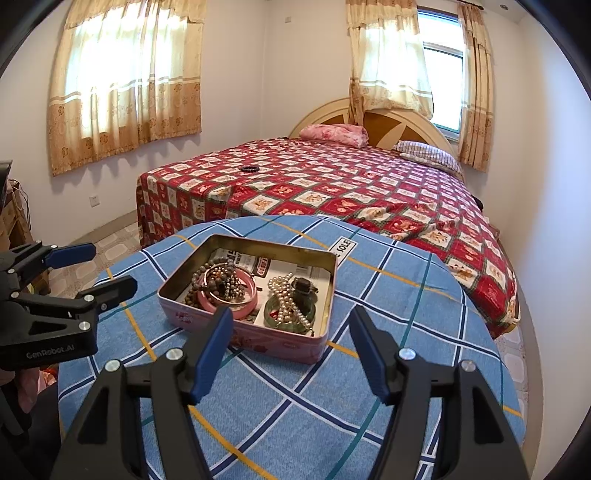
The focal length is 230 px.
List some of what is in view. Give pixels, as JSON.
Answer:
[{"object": "blue checked tablecloth", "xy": [388, 425]}]

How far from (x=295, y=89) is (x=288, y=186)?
2238 mm

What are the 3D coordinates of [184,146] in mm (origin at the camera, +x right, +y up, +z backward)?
(-1032, 1041, -1904)

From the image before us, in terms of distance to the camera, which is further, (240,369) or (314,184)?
(314,184)

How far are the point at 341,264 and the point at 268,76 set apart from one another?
9.545 feet

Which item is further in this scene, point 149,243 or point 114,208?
point 114,208

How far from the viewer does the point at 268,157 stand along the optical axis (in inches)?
45.29

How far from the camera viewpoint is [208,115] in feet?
6.38

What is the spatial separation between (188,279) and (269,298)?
4.86 inches

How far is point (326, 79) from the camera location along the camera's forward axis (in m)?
1.90

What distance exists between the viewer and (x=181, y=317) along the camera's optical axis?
0.23 m

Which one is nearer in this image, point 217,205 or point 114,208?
point 217,205

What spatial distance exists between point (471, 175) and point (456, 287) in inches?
81.95

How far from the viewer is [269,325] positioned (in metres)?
0.26

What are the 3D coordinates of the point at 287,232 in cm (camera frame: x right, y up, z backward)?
(-0.3, 3.5, -42.1)

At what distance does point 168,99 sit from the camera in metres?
1.44

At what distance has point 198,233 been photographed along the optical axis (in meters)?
0.41

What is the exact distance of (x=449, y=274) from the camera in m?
0.33
